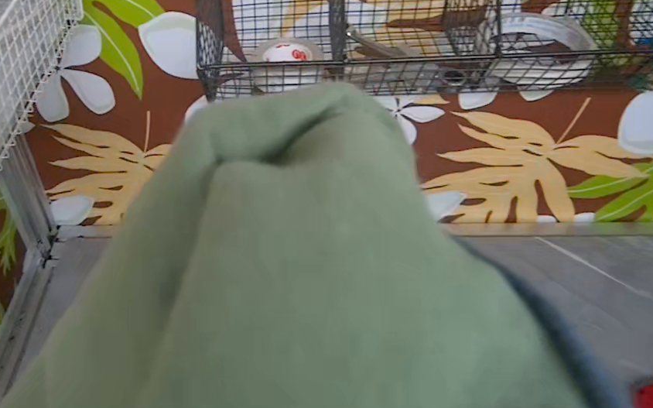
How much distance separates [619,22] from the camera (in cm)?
58.4

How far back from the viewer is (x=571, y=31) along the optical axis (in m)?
0.579

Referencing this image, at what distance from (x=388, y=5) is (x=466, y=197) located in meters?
0.292

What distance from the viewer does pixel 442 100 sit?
2.072 ft

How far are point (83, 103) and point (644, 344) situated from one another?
26.16 inches

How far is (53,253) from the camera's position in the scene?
2.213ft

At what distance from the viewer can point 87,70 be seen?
55.6 cm

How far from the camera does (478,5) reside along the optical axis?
0.545 metres

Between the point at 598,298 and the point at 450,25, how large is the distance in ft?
1.108

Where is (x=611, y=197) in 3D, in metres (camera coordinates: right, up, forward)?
(0.351, 0.014, 0.756)

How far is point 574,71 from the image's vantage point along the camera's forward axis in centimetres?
45.8

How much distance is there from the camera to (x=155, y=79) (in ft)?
1.883

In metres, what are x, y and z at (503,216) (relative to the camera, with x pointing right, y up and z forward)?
(0.225, -0.010, 0.764)

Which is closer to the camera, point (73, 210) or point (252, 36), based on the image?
point (252, 36)

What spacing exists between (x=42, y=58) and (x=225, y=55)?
0.218 m
